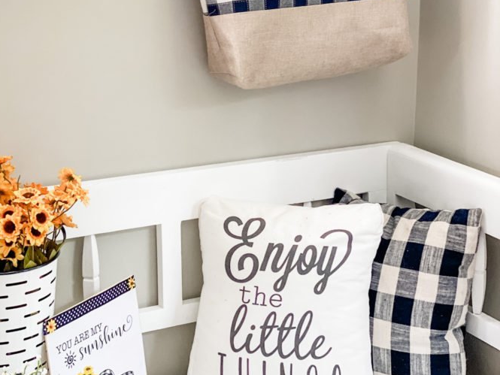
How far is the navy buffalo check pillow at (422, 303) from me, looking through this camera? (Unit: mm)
2475 millimetres
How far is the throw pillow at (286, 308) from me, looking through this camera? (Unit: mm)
2456 millimetres
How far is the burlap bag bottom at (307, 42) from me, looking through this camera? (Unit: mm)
2509 millimetres
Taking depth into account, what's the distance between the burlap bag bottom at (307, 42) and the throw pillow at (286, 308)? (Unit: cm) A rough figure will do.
53 centimetres
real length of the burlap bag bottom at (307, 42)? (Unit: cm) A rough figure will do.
41 centimetres
